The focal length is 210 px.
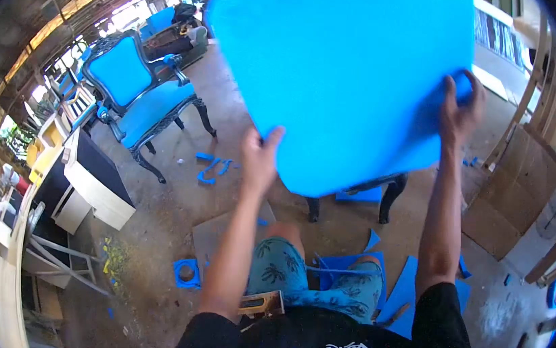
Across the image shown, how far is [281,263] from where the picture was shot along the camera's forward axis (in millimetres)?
561

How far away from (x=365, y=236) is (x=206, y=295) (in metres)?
0.772

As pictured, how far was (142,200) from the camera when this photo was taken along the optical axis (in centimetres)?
134.8

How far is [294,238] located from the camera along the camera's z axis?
673mm

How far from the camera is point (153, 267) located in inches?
38.71

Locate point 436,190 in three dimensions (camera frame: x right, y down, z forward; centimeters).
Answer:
(28.8, 2.6, 29.5)

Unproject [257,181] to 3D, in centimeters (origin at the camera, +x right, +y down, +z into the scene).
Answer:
(-3.5, 1.2, 34.4)

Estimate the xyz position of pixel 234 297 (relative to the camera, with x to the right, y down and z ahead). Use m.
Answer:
(-0.074, 0.216, 0.312)

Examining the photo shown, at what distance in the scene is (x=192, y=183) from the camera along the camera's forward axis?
134.1 centimetres

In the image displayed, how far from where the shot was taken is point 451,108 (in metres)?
0.241

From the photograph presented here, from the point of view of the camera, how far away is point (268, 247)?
594 mm

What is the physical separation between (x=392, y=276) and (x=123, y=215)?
1707 millimetres

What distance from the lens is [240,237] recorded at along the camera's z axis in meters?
0.344

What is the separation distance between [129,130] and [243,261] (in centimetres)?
118.3

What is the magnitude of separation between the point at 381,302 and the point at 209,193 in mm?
1118

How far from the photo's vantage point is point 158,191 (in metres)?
1.356
